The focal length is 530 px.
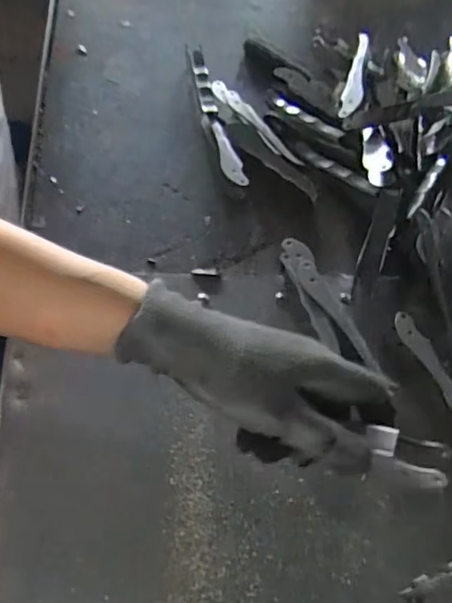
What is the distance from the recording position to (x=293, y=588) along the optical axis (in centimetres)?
32.7

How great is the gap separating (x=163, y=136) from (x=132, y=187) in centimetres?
8.9

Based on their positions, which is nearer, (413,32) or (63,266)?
(63,266)

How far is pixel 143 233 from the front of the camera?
502 mm

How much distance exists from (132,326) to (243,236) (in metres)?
0.261

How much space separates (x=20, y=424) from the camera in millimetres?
365

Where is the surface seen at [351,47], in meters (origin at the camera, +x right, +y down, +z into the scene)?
(0.135, -0.279, 0.632)

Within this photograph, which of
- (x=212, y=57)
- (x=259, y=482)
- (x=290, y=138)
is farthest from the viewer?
(x=212, y=57)

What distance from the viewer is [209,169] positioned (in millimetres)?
550

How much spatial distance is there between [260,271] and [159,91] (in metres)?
0.285

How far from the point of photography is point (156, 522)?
338mm

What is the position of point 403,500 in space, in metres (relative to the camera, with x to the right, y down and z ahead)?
(0.122, 0.140, 0.373)

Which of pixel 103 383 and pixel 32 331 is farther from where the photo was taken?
pixel 103 383

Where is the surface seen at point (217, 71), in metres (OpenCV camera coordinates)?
(-0.014, -0.269, 0.651)

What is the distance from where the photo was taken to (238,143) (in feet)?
1.885

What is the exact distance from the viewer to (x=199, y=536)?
0.338 m

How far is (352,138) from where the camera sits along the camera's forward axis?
0.568m

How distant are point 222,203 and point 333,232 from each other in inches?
4.31

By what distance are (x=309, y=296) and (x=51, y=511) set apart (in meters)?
0.260

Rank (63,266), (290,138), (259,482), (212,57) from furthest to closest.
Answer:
(212,57)
(290,138)
(259,482)
(63,266)

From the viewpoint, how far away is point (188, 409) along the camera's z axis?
388 mm

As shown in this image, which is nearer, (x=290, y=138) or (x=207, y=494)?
(x=207, y=494)

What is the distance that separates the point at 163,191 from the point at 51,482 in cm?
30.7
